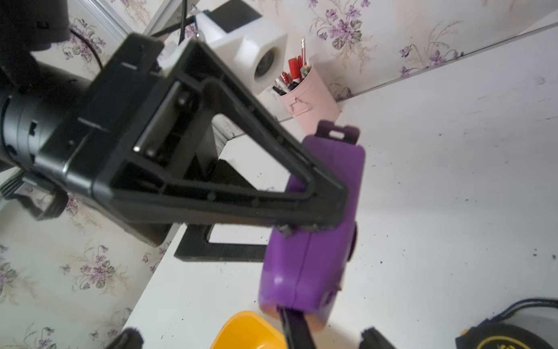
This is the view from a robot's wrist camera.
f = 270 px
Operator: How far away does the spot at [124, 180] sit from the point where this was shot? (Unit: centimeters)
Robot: 8.6 centimetres
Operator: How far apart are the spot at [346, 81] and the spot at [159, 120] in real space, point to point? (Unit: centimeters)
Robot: 61.4 centimetres
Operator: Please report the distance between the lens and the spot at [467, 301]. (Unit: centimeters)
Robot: 28.5 centimetres
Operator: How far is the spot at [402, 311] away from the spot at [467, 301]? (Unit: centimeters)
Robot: 6.0 centimetres
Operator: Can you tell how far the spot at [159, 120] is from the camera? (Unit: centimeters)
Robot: 9.0 centimetres
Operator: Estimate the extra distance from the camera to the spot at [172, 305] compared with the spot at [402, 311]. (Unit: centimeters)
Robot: 25.3 centimetres
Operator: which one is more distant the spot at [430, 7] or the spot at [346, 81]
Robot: The spot at [346, 81]
